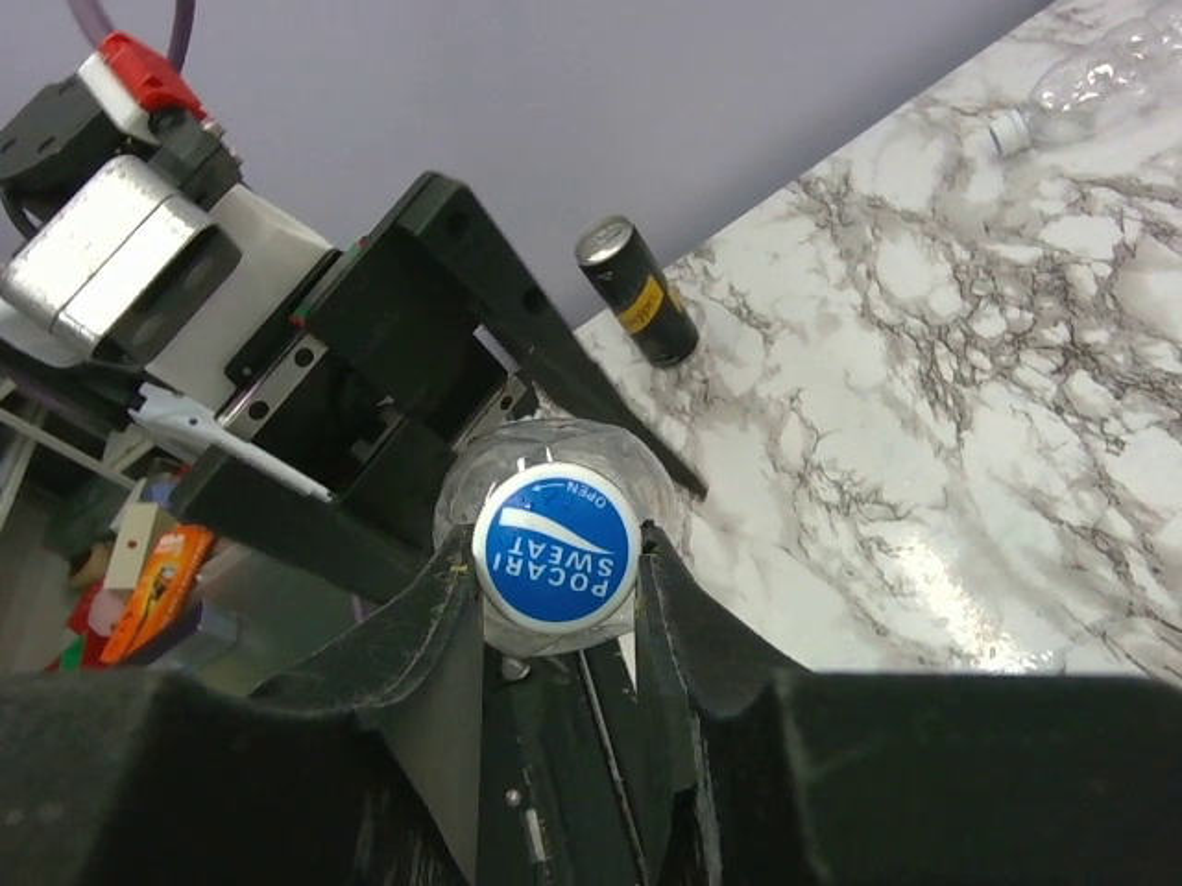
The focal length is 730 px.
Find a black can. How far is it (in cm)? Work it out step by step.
Pixel: (614, 253)
Opposite edges: (612, 311), (664, 276)
Apparent size = √((664 − 612)² + (311 − 276)²) = 63 px
Physical size ≈ 5.3 cm
Depth = focal length × physical size / apparent size = 730 × 5.3 / 63 = 61.4 cm
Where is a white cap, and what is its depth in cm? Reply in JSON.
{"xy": [1007, 130], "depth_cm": 58.5}
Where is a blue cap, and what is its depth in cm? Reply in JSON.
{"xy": [556, 543], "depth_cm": 13.1}
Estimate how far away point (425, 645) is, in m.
0.087
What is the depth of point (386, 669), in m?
0.078
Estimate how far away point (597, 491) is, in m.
0.132
